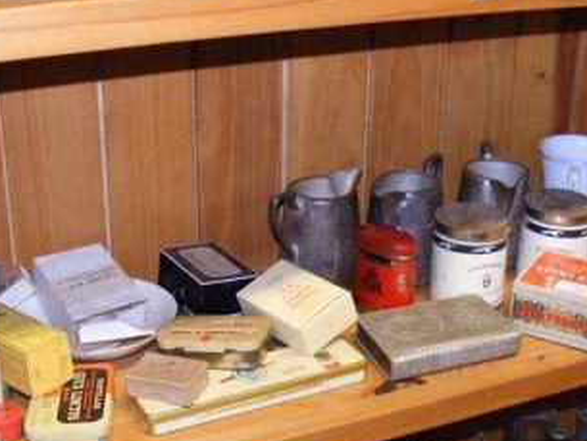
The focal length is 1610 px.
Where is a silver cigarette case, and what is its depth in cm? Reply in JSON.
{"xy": [435, 336], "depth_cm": 115.6}
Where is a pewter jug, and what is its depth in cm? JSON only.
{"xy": [410, 207], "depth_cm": 123.6}
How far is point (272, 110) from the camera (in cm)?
124.6
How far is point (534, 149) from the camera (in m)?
1.364
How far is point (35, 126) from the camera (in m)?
1.173
